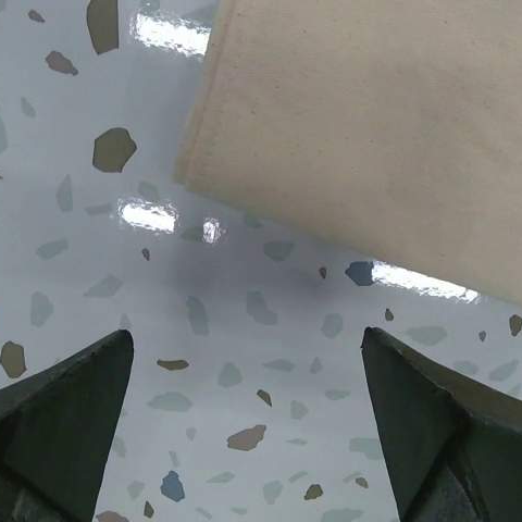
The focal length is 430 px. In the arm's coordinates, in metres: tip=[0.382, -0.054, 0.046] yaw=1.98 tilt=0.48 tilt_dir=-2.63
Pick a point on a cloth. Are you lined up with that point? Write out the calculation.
Cloth: pixel (407, 131)
Spot straight below the gripper: (255, 295)
Gap right in the picture ≈ 0.055 m
Gap up in the picture ≈ 0.068 m
Picture right, in the arm's axes = (cos(yaw), sin(yaw)) = (cos(1.98), sin(1.98)) = (-0.398, 0.917)
Picture up, in the arm's axes = (-sin(yaw), cos(yaw)) = (-0.917, -0.398)
Move = gap right × picture right + gap up × picture up = 0.055 × (-0.398, 0.917) + 0.068 × (-0.917, -0.398) = (-0.084, 0.023) m
Target = tip + move = (0.382, -0.054) + (-0.084, 0.023) = (0.298, -0.031) m
Length of the move = √((-0.084)² + 0.023²) = 0.087 m
Lined up (within 0.02 m)? 0.087 ≥ 0.02, so no
